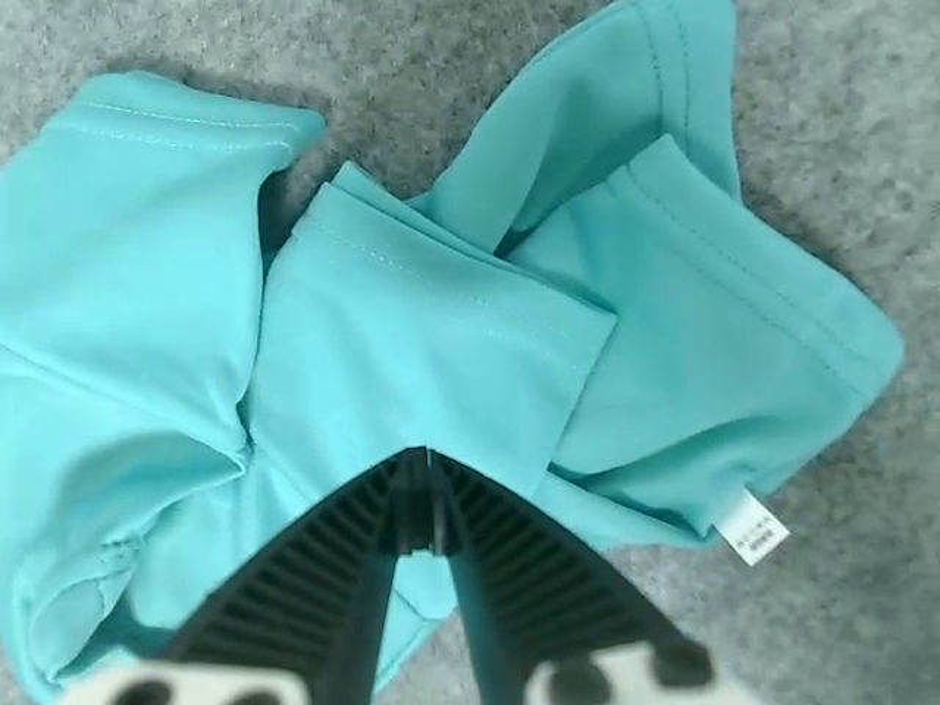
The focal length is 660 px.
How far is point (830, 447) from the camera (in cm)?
18.2
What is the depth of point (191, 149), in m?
0.17
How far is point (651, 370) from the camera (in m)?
0.17
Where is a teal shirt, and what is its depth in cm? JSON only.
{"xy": [576, 319], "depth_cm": 16.4}
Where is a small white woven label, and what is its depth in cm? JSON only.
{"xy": [752, 529], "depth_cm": 17.2}
